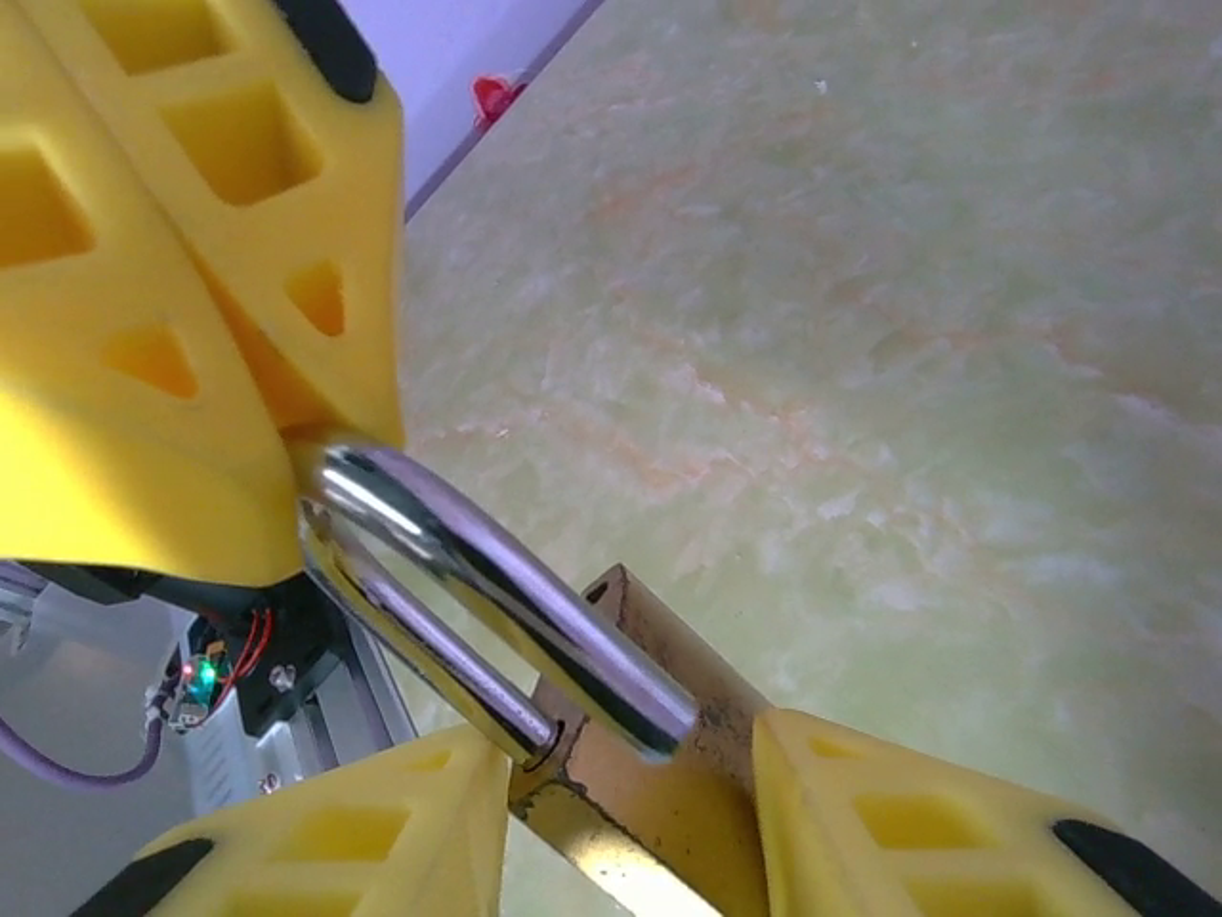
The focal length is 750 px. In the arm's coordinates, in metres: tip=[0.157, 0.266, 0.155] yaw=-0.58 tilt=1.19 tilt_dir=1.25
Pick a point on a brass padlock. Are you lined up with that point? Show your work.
Brass padlock: at (671, 812)
Spot straight below the gripper: (630, 751)
Offset right in the picture: about 0.006 m
Offset up in the picture: about -0.008 m
Picture right, in the arm's axes = (cos(yaw), sin(yaw)) = (cos(-0.58), sin(-0.58)) = (0.836, -0.548)
Picture up, in the arm's axes = (-sin(yaw), cos(yaw)) = (0.548, 0.836)
Move = offset right * picture right + offset up * picture up = 0.006 * (0.836, -0.548) + (-0.008) * (0.548, 0.836) = (0.001, -0.010) m
Goal = tip + move = (0.157, 0.266) + (0.001, -0.010) = (0.158, 0.256) m
Length of the move = sqrt(0.001^2 + (-0.010)^2) = 0.010 m
Lined up (within 0.02 m)? 0.010 < 0.02, so yes
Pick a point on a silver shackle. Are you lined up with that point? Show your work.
Silver shackle: at (501, 574)
Spot straight below the gripper: (630, 751)
Offset right in the picture: about 0.018 m, after correcting for the viewing angle (in raw pixels, the point is left of the landing spot)
Offset up in the picture: about -0.002 m
Picture right, in the arm's axes = (cos(yaw), sin(yaw)) = (cos(-0.58), sin(-0.58)) = (0.836, -0.548)
Picture up, in the arm's axes = (-sin(yaw), cos(yaw)) = (0.548, 0.836)
Move = offset right * picture right + offset up * picture up = 0.018 * (0.836, -0.548) + (-0.002) * (0.548, 0.836) = (0.014, -0.012) m
Goal = tip + move = (0.157, 0.266) + (0.014, -0.012) = (0.171, 0.254) m
Length of the move = sqrt(0.014^2 + (-0.012)^2) = 0.018 m
Lined up (within 0.02 m)? 0.018 < 0.02, so yes
